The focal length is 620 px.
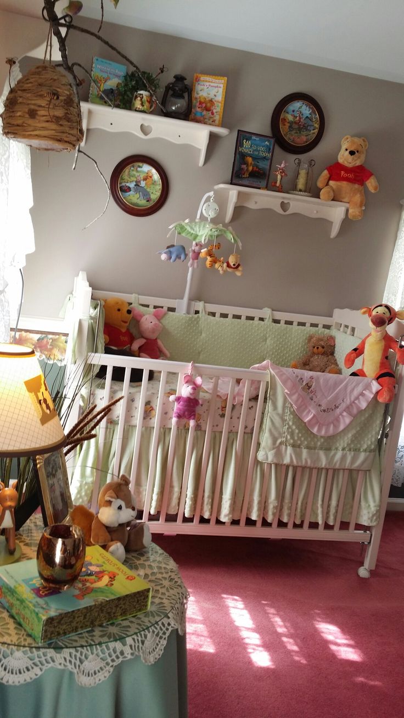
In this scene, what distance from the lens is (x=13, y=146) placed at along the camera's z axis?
2.25 m

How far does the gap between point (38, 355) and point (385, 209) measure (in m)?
1.94

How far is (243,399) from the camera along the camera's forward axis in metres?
2.31

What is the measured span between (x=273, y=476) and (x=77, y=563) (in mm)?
1446

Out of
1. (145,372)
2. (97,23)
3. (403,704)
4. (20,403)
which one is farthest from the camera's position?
(97,23)

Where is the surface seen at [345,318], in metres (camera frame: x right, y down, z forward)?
(0.72, -0.21, 3.14)

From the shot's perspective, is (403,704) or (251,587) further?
(251,587)

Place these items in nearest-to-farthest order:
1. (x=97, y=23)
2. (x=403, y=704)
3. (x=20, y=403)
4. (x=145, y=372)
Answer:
(x=20, y=403) → (x=403, y=704) → (x=145, y=372) → (x=97, y=23)

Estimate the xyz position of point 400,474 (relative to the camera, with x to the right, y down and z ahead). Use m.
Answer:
(1.07, 0.62, 3.37)

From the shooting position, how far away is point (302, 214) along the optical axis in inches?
127

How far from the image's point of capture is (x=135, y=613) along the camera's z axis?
3.40 feet

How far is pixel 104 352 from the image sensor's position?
8.91 feet

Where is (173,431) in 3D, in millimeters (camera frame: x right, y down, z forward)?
(-103, 264, 2281)

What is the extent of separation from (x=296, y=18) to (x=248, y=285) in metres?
1.23

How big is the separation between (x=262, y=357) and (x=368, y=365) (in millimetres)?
762

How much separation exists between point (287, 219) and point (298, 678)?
2179mm

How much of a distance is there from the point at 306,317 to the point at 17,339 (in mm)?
1460

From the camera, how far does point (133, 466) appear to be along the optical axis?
7.45ft

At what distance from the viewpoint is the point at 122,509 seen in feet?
4.12

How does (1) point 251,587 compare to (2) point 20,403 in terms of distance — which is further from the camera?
(1) point 251,587

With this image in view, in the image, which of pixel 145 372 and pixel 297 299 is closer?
pixel 145 372

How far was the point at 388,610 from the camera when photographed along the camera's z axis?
227 cm

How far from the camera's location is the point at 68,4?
1.37 m
